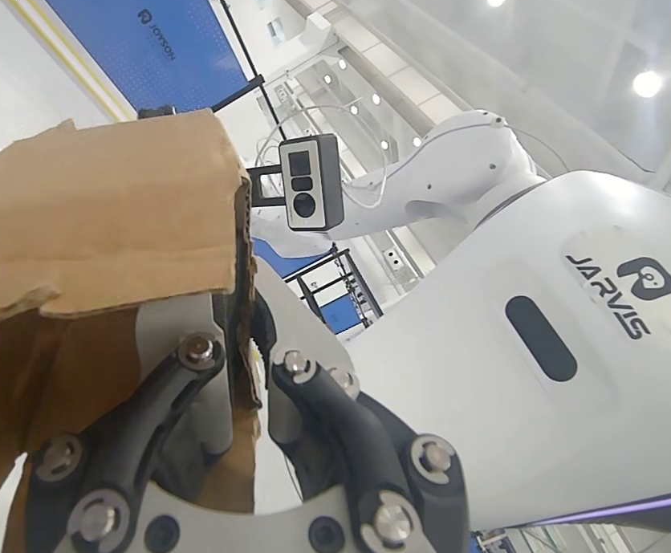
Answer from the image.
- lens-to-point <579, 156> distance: 15.8 ft.
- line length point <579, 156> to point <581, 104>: 1.9 ft.
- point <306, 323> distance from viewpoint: 0.4 ft.
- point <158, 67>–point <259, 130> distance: 3.6 ft.
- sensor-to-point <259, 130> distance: 11.3 ft.
